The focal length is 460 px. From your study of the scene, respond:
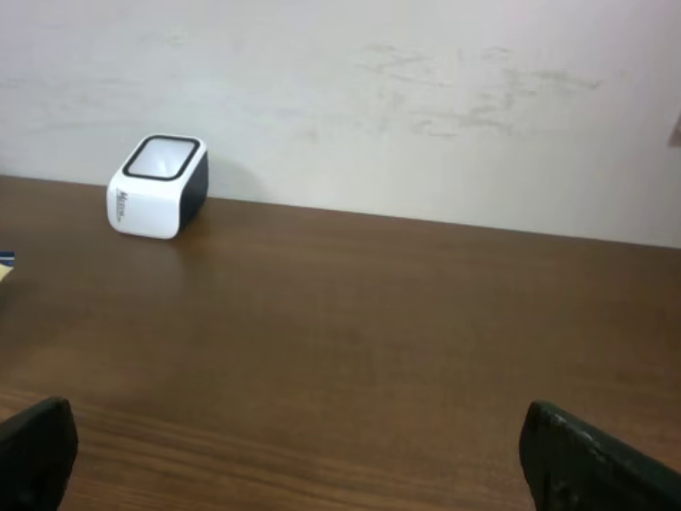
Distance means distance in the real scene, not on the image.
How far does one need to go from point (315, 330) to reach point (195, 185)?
0.257 meters

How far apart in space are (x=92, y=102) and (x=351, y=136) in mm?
352

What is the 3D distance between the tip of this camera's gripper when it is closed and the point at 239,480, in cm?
20.7

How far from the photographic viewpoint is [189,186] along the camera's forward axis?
52.0 cm

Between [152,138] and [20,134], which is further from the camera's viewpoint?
[20,134]

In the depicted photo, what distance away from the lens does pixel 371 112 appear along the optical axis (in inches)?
22.65

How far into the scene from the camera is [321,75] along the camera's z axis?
0.558 meters

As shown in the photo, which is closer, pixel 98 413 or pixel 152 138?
pixel 98 413

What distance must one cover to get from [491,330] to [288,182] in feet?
1.079

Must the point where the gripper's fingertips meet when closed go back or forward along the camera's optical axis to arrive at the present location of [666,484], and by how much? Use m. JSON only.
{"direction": "back", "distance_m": 0.029}

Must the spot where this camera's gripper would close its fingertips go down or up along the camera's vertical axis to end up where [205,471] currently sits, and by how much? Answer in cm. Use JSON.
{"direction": "down", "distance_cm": 9.6}

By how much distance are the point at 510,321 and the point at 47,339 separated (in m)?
0.407

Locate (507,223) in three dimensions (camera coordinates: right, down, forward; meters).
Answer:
(0.218, -0.042, 0.631)

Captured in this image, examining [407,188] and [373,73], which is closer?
[373,73]

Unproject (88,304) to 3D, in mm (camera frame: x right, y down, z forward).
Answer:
(-230, 45, 400)

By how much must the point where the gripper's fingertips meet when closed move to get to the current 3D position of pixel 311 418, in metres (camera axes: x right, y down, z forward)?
(-0.011, 0.078, 0.224)

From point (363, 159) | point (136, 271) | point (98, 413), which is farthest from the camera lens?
point (363, 159)

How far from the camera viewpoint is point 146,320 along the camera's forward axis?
1.276ft

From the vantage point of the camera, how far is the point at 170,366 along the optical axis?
34.4 cm

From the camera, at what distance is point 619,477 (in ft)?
0.234

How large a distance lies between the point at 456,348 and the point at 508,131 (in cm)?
30.6

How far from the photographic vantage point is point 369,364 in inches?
14.72

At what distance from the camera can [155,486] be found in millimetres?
259

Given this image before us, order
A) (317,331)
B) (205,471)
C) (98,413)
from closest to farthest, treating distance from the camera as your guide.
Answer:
(205,471) → (98,413) → (317,331)

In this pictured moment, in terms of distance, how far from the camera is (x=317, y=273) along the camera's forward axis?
19.26 inches

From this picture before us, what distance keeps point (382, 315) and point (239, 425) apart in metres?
0.177

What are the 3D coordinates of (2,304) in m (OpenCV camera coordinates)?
(-0.304, 0.044, 0.384)
